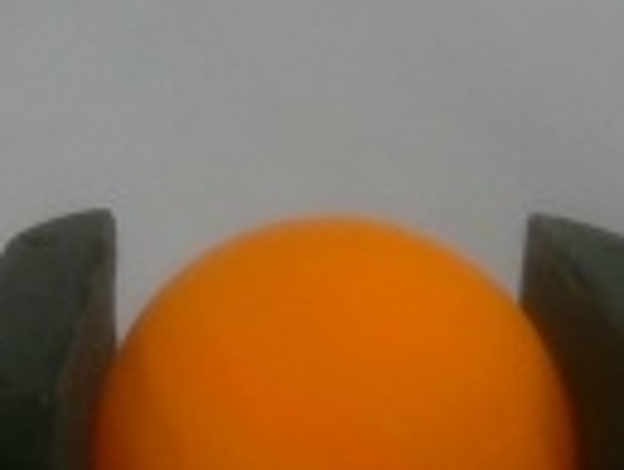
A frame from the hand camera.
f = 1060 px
Operator: Work out which of pixel <224, 152> and the orange ball located at <331, 453> is closer to the camera.
Robot: the orange ball located at <331, 453>
Operator: Please verify whether the lens is less than 17 cm from pixel <331, 433>.
Robot: yes
Operator: In this picture, how far from the camera is pixel <123, 162>? Use centimetres.
Robot: around 18.5 cm
Operator: What's the depth of pixel <7, 409> in this frame? Use centimetres.
Robot: around 6.8 cm
